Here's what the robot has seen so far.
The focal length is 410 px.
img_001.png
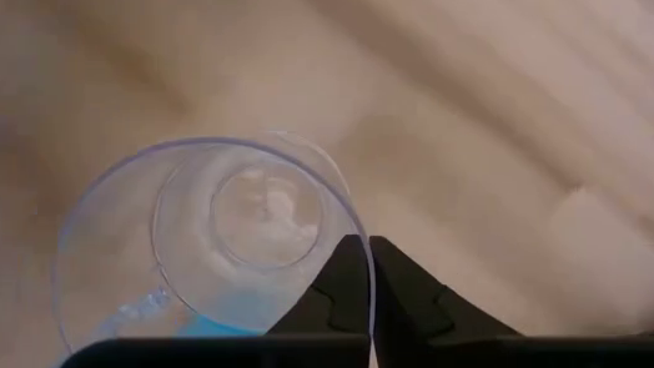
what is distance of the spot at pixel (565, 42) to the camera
27.9 cm.

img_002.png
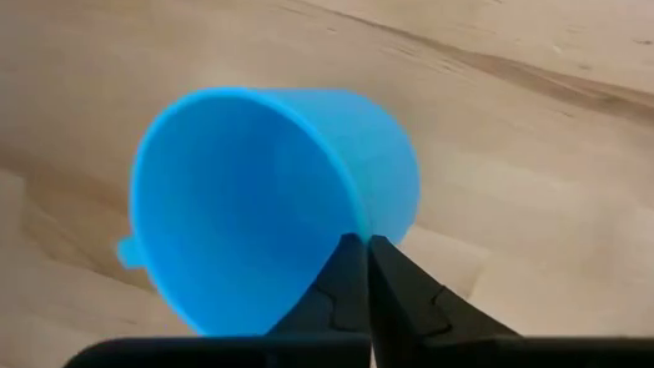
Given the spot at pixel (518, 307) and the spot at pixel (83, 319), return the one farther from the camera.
The spot at pixel (83, 319).

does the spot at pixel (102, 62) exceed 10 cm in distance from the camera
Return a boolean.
True

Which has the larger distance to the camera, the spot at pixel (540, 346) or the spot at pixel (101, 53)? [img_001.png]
The spot at pixel (101, 53).

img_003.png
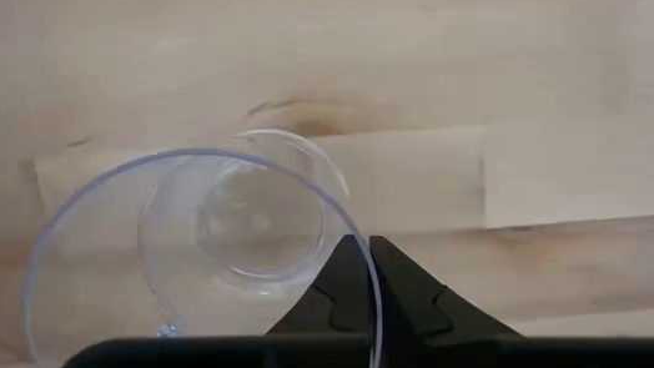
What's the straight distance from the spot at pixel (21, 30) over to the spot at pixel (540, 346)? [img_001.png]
41.7 cm.

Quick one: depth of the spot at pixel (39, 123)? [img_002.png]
23.5 cm.

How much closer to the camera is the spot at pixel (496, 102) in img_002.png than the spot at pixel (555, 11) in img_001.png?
8.1 cm.

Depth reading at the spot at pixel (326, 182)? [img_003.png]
17.2 cm.

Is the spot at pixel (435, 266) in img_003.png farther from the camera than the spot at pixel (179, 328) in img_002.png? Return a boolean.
False

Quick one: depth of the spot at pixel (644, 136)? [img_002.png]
19.0 cm.

